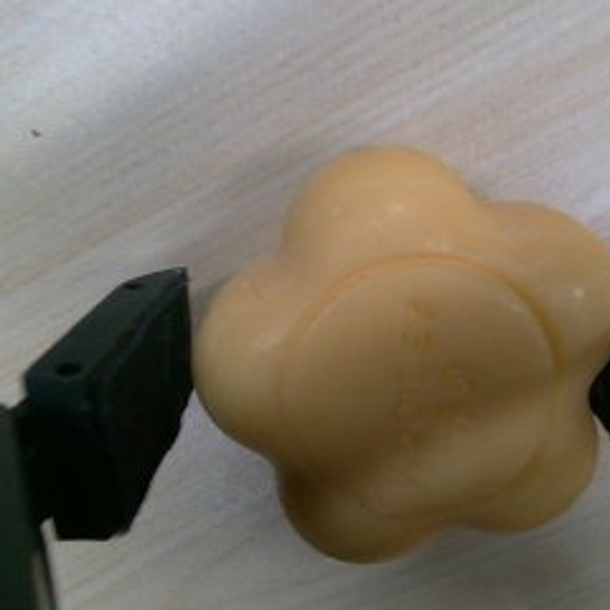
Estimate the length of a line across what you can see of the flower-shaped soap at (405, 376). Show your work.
Physical size ~ 5.4 cm
Edges: (328, 554), (482, 200)
Apparent size = sqrt((482 - 328)**2 + (554 - 200)**2) = 386 px
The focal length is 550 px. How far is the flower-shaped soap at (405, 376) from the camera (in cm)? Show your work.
Depth = focal length * physical size / apparent size = 550 * 5.4 / 386 = 7.7 cm
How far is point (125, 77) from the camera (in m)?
0.100
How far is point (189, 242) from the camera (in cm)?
10.7
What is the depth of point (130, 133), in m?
0.102
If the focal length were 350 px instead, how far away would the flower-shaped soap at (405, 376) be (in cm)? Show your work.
Depth = focal length * physical size / apparent size = 350 * 5.4 / 386 = 4.9 cm
